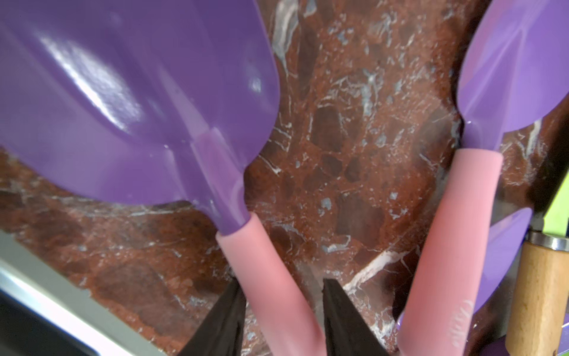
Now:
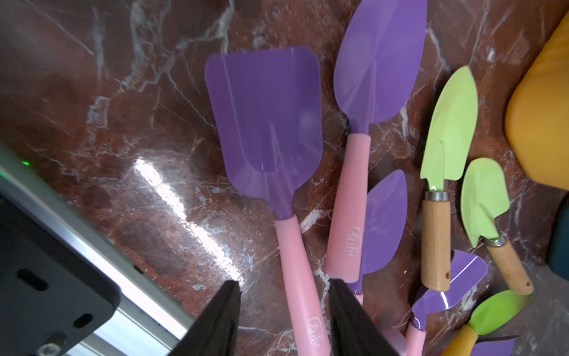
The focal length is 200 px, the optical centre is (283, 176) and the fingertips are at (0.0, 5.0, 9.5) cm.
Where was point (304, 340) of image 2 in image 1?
out of view
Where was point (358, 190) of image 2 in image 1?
[475, 243]
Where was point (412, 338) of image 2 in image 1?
out of view
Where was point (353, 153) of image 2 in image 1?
[469, 180]
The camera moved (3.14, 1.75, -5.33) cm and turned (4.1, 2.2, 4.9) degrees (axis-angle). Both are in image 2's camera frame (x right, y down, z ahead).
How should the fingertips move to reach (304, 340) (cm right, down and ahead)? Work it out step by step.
Match in image 1: out of view, so can't triangulate
Estimated depth: about 13.9 cm
Right of the camera: about 1.5 cm
Down from the camera: about 10.7 cm
Offset = (right, down, depth) - fingertips = (1.5, 10.7, 13.9) - (0.0, 5.0, 9.5) = (1.5, 5.7, 4.4) cm
Between the fingers? no
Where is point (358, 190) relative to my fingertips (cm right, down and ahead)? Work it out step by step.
Match in image 1: (475, 243)
Lens distortion: small
Without the rotation = (475, 243) rotated by (-4.1, -2.2, -4.9) degrees = (470, 240)
Disparity in x = 470 - 358 = 112 px
Pixels from centre = 470 - 283 = 187 px
Depth = (focal length * move right - pixels from centre * move ahead) / disparity = (200 * 3.14 - 187 * (-5.33)) / 112 = (628 - (-996.71)) / 112 = 1624.71 / 112 = 14.5 cm
Right of the camera = (x - centre x) * depth / focal length = (358 - 283) * 14.5 / 200 = 5.4 cm
Down from the camera = (y - centre y) * depth / focal length = (190 - 176) * 14.5 / 200 = 1.0 cm
Offset = (right, down, depth) - fingertips = (5.4, 1.0, 14.5) - (0.0, 5.0, 9.5) = (5.4, -4.0, 5.0) cm
Between the fingers? no
